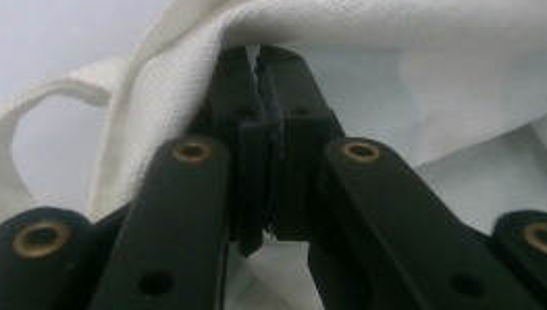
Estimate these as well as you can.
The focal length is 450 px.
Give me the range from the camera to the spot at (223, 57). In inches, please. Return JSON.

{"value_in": 4.4}

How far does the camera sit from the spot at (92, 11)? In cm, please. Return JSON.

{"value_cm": 20.4}

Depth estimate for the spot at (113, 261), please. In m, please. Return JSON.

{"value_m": 0.057}

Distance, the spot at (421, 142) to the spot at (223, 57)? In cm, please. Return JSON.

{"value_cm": 6.6}

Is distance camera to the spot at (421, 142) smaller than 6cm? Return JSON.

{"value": false}

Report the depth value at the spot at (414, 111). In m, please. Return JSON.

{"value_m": 0.134}

